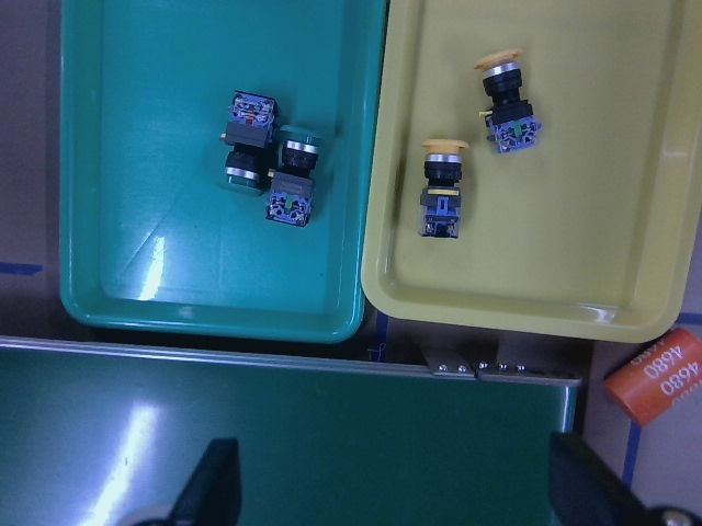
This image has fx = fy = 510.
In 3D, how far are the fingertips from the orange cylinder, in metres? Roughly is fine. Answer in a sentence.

From the fingertips, the distance to the orange cylinder comes to 0.35 meters.

